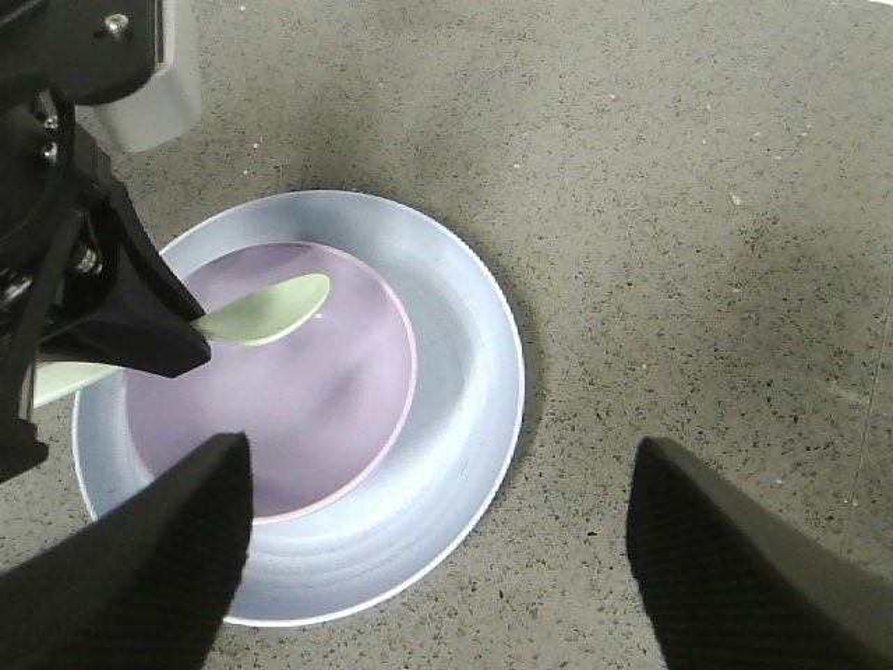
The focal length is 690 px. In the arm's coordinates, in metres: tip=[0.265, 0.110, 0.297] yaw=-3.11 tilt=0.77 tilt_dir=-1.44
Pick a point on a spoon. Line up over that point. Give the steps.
Spoon: at (271, 313)
Spot straight below the gripper: (479, 558)
Offset right in the image ≈ -0.086 m
Offset up in the image ≈ 0.093 m
Image right, in the arm's axes = (cos(yaw), sin(yaw)) = (cos(-3.11), sin(-3.11)) = (-1.000, -0.032)
Image up, in the arm's axes = (-sin(yaw), cos(yaw)) = (0.032, -1.000)
Move = offset right × image right + offset up × image up = -0.086 × (-1.000, -0.032) + 0.093 × (0.032, -1.000) = (0.089, -0.090) m
Goal = tip + move = (0.265, 0.110) + (0.089, -0.090) = (0.354, 0.020) m
Length of the move = √(0.089² + (-0.090)²) = 0.127 m
Lined up to begin with (within 0.02 m)? 0.127 ≥ 0.02, so no
